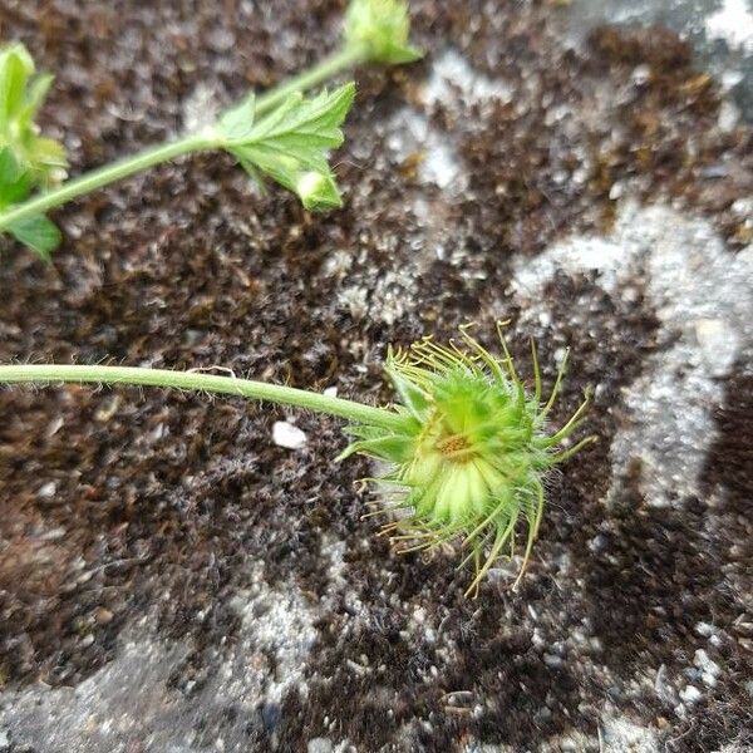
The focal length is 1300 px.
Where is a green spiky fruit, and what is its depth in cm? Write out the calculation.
Location: (466, 451)
Edge pixels: (451, 343), (476, 589)
Apparent size = sqrt((476 - 451)**2 + (589 - 343)**2) = 247 px
Physical size ~ 1.8 cm
Depth = focal length * physical size / apparent size = 1300 * 1.8 / 247 = 9.5 cm
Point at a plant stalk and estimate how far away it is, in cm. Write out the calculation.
Location: (311, 77)
Edge pixels: (254, 109), (365, 48)
Apparent size = sqrt((365 - 254)**2 + (109 - 48)**2) = 127 px
Physical size ~ 1.1 cm
Depth = focal length * physical size / apparent size = 1300 * 1.1 / 127 = 11.3 cm
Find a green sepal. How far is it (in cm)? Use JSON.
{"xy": [382, 448], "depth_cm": 9.4}
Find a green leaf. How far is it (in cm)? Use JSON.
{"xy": [299, 144], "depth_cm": 10.1}
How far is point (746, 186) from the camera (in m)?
0.11
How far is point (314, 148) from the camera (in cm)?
10.1
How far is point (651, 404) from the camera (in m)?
0.11
